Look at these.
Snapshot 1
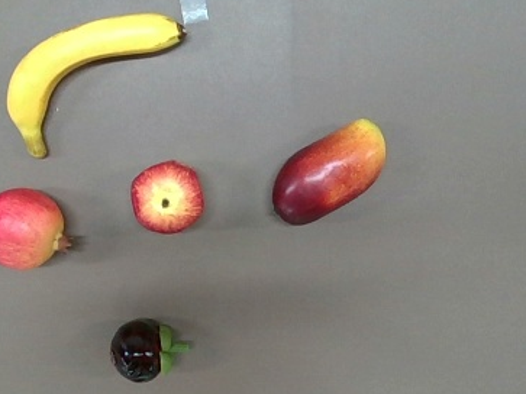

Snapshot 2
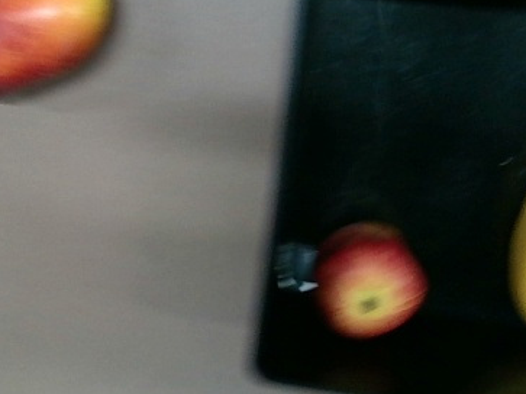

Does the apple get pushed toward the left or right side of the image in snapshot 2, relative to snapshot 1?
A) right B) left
A
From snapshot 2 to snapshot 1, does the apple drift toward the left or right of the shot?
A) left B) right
A
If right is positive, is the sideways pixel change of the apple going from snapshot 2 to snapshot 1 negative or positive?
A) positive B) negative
B
